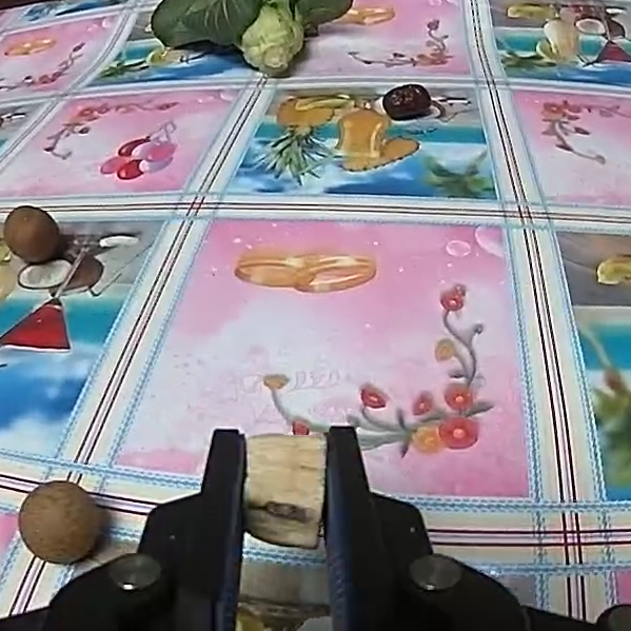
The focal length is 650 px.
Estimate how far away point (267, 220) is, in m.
0.276
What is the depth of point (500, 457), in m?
0.174
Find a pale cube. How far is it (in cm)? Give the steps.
Pixel: (284, 489)
Endpoints: (284, 434), (284, 547)
Span in pixels = 547 − 434 = 113 px
Physical span ≈ 2.1 cm
Depth = focal length × physical span / span in pixels = 650 × 2.1 / 113 = 12.1 cm
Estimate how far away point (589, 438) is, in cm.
17.4
